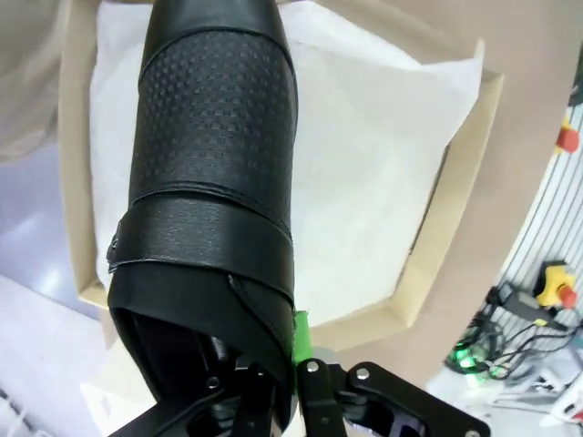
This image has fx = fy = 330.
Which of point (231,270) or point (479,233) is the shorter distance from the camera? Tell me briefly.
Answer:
I'd say point (231,270).
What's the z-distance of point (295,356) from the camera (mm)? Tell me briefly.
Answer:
That's 111 millimeters.
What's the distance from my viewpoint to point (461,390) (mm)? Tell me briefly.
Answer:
Somewhere near 604 millimeters.
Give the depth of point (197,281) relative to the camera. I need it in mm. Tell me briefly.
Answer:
Its depth is about 88 millimeters.
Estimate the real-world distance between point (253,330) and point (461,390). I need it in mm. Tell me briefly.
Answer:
Best guess: 726 millimeters.
